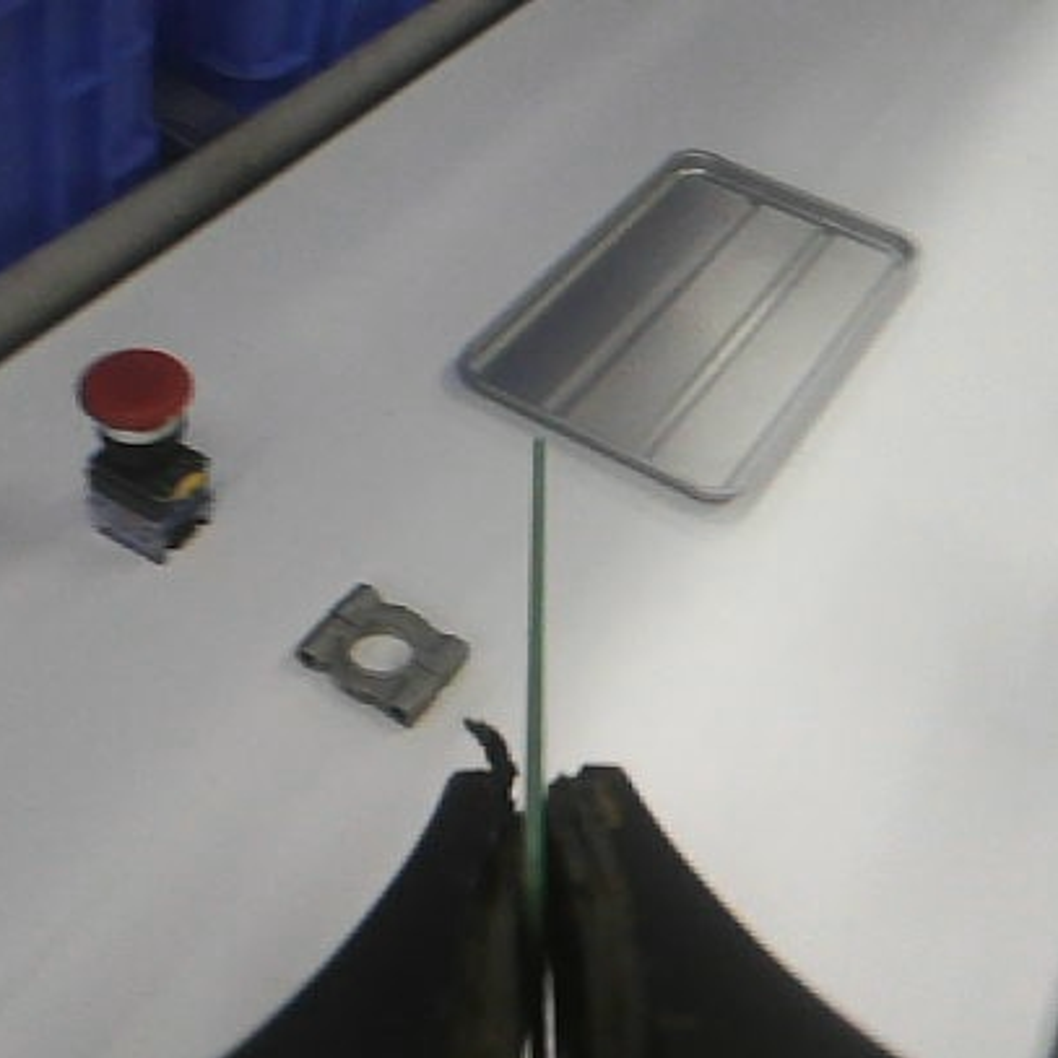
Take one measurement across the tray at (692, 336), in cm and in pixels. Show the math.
True span ≈ 14.7 cm
Edge pixels: (568, 255), (835, 384)
Span in the image = √((835 - 568)² + (384 - 255)²) = 297 px
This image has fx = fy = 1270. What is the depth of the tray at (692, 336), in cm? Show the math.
Depth = focal length × true span / span in the image = 1270 × 14.7 / 297 = 62.9 cm
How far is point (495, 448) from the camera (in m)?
0.555
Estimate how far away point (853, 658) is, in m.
0.499
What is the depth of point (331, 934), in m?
0.405
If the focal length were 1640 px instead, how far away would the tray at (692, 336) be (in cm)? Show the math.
Depth = focal length × true span / span in the image = 1640 × 14.7 / 297 = 81.2 cm
